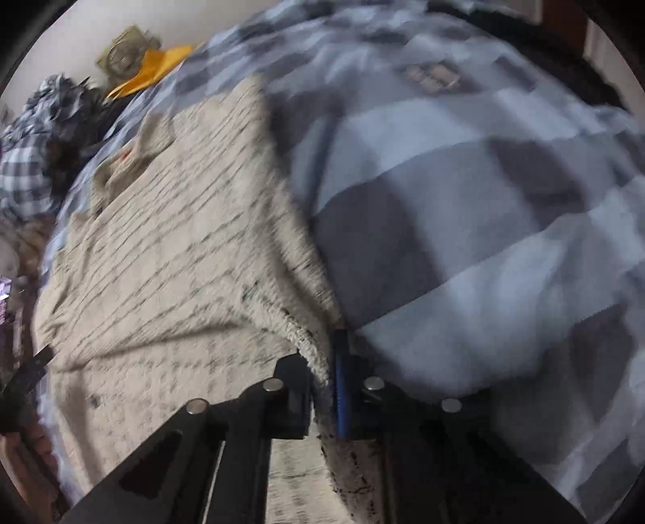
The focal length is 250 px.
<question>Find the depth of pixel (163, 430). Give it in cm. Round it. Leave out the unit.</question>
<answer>5</answer>
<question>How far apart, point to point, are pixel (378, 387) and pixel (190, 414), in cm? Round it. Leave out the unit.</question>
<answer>6</answer>
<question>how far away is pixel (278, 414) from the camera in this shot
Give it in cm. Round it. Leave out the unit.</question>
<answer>7</answer>
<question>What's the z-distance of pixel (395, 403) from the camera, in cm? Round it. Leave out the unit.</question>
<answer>7</answer>
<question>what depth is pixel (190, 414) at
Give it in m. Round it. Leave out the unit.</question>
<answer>0.06</answer>
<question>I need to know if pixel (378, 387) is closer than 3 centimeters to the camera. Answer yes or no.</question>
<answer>No.</answer>
